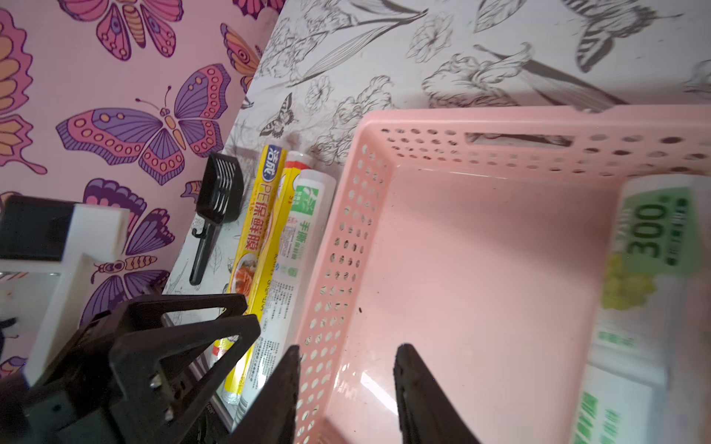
What's the range from the camera to the black slotted scoop located at (218,205) in inches? 17.2 inches.
State whether the pink perforated basket located at (460,262) appears left or right of the gripper. Right.
Right or left: which way to slide the gripper toward the black slotted scoop located at (218,205)? Left.
How far ahead of the fingertips, in the direction they point, is the pink perforated basket located at (460,262) in inches? 5.3 inches.
